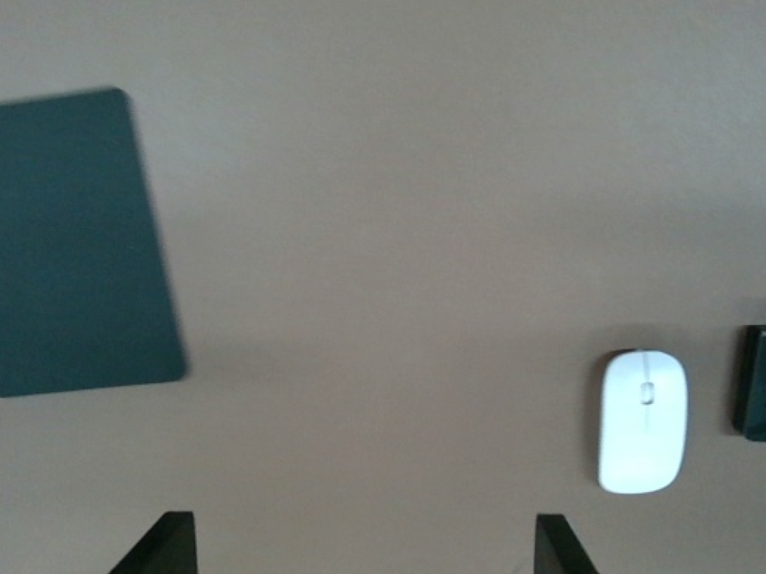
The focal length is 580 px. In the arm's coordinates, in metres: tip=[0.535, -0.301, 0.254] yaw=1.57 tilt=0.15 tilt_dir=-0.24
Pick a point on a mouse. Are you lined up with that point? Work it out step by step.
Mouse: at (643, 436)
Spot straight below the gripper: (399, 328)
Error right in the image: about 0.171 m
Error up in the image: about -0.074 m
Image right, in the arm's axes = (cos(yaw), sin(yaw)) = (cos(1.57), sin(1.57)) = (0.001, 1.000)
Image up, in the arm's axes = (-sin(yaw), cos(yaw)) = (-1.000, 0.001)
Move = error right * image right + error up * image up = 0.171 * (0.001, 1.000) + (-0.074) * (-1.000, 0.001) = (0.074, 0.171) m
Target = tip + move = (0.535, -0.301) + (0.074, 0.171) = (0.609, -0.130) m
Distance to move = sqrt(0.074^2 + 0.171^2) = 0.186 m
Lined up (within 0.02 m)? 0.186 >= 0.02, so no
